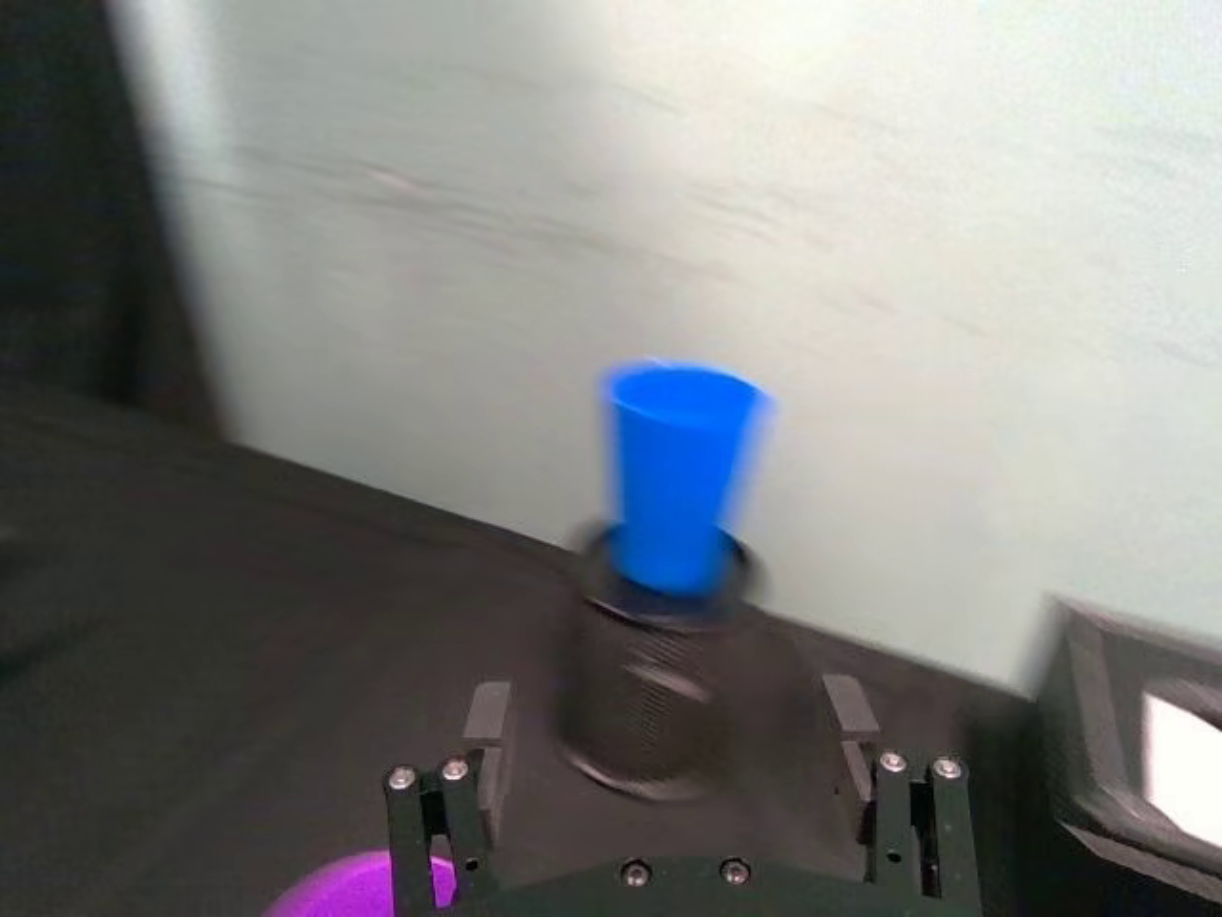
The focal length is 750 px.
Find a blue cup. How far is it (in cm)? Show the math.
Position in the image: (659, 533)
Edges: (638, 584), (692, 365)
Span in pixels = sqrt((692 - 638)^2 + (584 - 365)^2) = 226 px
Actual span: about 9.6 cm
Depth = focal length * actual span / span in pixels = 750 * 9.6 / 226 = 31.9 cm
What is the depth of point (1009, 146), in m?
0.57
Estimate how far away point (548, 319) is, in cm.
79.4
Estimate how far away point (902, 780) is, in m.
0.13
